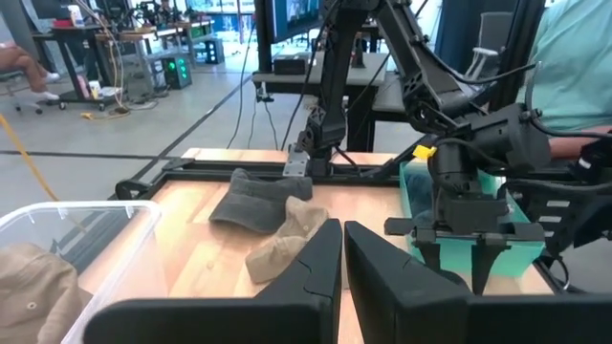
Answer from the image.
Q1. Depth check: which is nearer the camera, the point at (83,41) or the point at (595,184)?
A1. The point at (595,184).

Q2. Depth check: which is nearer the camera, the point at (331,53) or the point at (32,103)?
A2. The point at (331,53).

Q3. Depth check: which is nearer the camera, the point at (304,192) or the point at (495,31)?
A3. The point at (304,192).

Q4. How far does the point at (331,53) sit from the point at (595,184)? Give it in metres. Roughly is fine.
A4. About 0.64 m.

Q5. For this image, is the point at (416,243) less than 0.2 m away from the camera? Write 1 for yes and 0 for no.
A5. 0

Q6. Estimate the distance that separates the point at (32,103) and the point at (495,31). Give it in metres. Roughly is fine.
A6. About 5.27 m.

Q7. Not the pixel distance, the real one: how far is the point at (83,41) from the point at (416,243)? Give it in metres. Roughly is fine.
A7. About 4.72 m.

